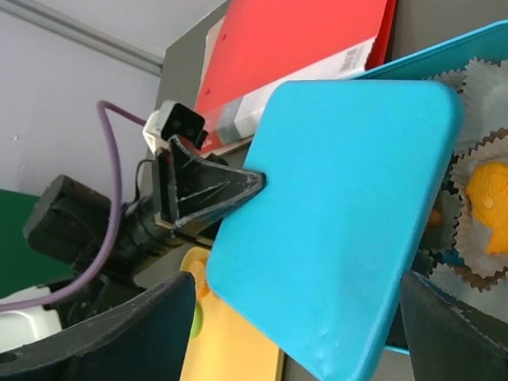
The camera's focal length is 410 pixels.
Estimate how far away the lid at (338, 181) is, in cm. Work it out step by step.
Physical span ≈ 18.3 cm
Edges: (280, 347), (374, 80)
Apparent span = √((374 - 280)² + (347 - 80)²) = 283 px
Distance = focal length × physical span / apparent span = 410 × 18.3 / 283 = 26.5 cm
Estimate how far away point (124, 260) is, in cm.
40.3
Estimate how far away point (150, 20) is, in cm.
71.4
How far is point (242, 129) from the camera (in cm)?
46.8
